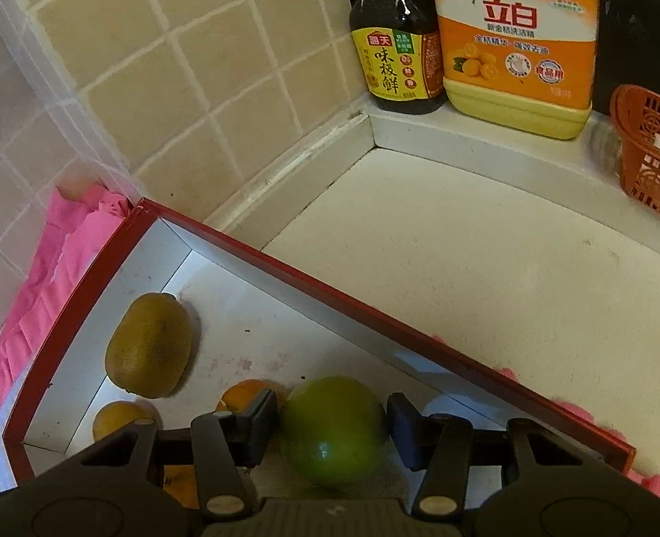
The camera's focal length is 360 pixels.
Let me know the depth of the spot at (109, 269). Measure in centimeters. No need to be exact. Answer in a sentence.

The depth is 22 cm.

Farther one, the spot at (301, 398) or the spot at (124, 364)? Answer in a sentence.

The spot at (124, 364) sits farther back.

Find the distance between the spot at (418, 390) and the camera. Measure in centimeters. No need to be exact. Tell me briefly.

About 17 cm.

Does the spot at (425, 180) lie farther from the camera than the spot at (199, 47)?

yes

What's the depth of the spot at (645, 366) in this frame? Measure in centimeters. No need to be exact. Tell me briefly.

Roughly 18 cm from the viewpoint.

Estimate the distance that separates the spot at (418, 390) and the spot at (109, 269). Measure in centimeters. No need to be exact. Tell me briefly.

Estimated: 22 cm.

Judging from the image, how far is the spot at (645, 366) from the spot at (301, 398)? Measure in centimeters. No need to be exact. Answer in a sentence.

It comes to 24 cm.

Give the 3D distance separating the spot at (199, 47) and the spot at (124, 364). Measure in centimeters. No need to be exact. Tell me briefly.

Roughly 22 cm.

